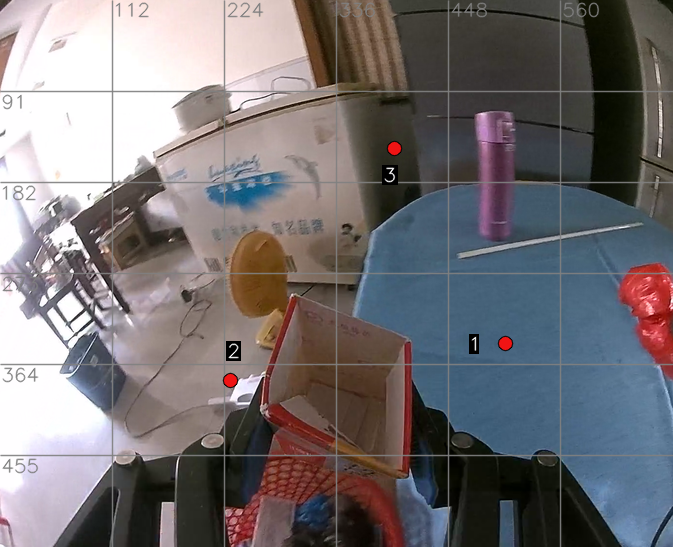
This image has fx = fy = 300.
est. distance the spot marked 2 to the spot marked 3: 1.35m
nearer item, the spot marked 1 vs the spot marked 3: the spot marked 1
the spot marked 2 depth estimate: 1.11m
